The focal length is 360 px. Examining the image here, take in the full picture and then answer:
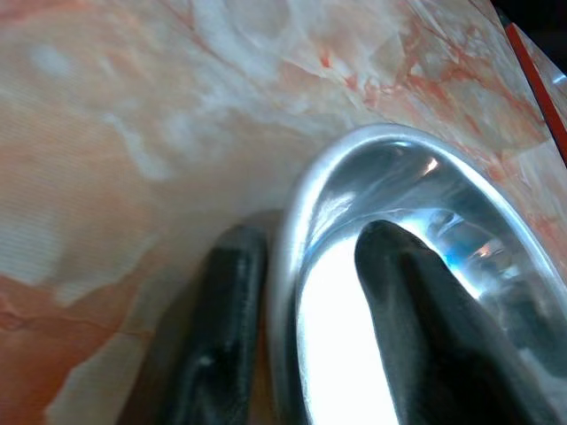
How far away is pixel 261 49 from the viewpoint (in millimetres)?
185

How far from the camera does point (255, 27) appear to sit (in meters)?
0.191

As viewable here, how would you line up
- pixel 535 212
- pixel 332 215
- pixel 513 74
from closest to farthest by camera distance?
1. pixel 332 215
2. pixel 535 212
3. pixel 513 74

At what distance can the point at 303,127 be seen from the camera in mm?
174

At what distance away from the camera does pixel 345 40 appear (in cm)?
24.4

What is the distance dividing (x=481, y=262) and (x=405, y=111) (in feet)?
0.399

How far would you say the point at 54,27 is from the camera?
0.122 metres

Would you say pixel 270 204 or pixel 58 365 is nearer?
pixel 58 365

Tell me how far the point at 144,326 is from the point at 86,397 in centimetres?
2.1

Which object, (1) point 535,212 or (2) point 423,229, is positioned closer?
(2) point 423,229

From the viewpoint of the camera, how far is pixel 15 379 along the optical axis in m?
0.081

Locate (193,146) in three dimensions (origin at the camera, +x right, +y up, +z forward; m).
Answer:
(-0.035, 0.025, 0.134)

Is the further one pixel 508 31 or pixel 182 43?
pixel 508 31

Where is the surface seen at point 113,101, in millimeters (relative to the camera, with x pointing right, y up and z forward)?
(-60, 39, 123)

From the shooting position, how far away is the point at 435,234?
0.171m

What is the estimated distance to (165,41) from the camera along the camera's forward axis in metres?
0.149

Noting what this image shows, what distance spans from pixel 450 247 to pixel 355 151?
0.262 feet

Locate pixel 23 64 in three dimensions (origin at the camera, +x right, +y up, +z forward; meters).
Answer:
(-0.081, 0.046, 0.110)

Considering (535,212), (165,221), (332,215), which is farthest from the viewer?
(535,212)

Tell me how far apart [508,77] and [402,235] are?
0.519 m

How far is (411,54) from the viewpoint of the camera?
304 millimetres
